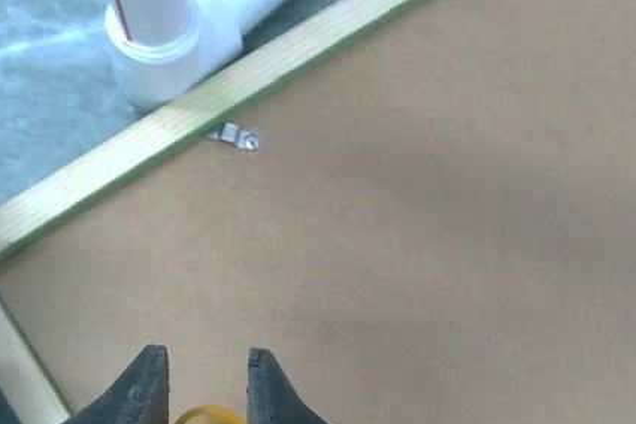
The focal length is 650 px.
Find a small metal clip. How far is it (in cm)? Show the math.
Location: (224, 132)
Edges: (214, 128), (260, 143)
Size in pixels = √((260 − 214)² + (143 − 128)²) = 48 px
True size ≈ 1.9 cm
Depth = focal length × true size ÷ size in pixels = 650 × 1.9 ÷ 48 = 25.7 cm
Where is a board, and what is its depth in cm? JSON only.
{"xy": [523, 241], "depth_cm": 25.2}
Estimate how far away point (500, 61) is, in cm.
27.0
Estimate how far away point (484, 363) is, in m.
0.24
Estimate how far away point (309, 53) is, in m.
0.26
